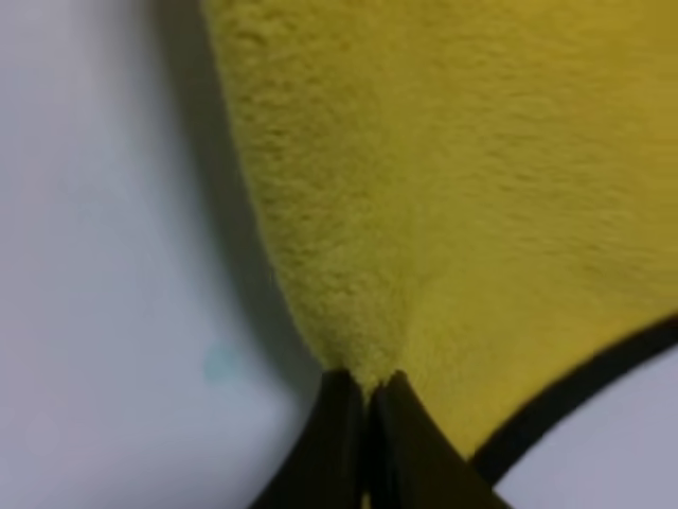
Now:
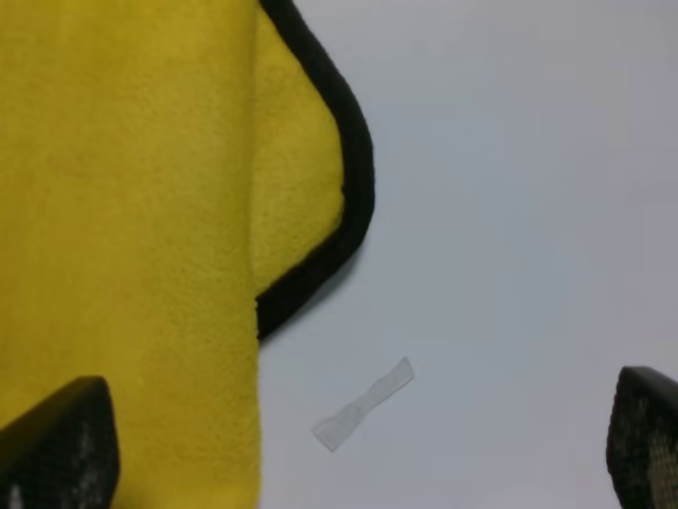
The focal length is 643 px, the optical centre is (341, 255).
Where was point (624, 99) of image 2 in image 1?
out of view
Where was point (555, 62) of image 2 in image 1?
out of view
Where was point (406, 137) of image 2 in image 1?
out of view
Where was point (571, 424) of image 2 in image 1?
out of view
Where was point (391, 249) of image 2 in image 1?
out of view
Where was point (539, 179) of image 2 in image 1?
out of view
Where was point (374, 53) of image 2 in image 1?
out of view
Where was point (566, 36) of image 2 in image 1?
out of view
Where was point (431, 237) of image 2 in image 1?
out of view
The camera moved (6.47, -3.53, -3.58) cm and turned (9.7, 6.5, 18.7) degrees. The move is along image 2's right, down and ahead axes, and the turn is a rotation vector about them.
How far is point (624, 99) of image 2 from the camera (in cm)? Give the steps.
In image 1: out of view, so can't triangulate
Depth by eye ≈ 24.8 cm
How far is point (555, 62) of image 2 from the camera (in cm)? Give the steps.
In image 1: out of view, so can't triangulate
Depth by eye ≈ 23.9 cm
